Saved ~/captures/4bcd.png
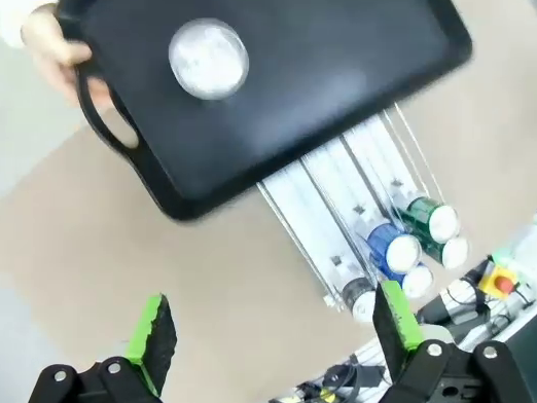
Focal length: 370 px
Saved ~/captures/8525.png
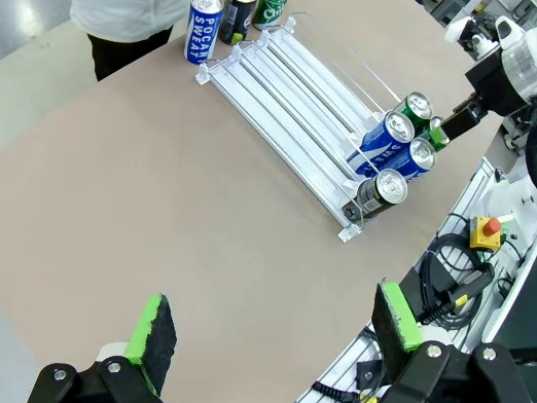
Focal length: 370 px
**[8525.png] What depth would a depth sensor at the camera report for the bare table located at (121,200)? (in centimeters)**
Estimated at 52.3 cm.

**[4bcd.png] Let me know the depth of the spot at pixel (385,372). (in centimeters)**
Roughly 82.9 cm from the viewpoint.

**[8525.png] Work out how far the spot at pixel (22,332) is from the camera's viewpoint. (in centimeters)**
I'd estimate 42.5 cm.

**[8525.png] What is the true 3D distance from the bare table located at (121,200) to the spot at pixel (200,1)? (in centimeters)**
Close to 33.3 cm.

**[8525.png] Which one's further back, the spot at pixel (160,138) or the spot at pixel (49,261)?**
My answer is the spot at pixel (160,138).

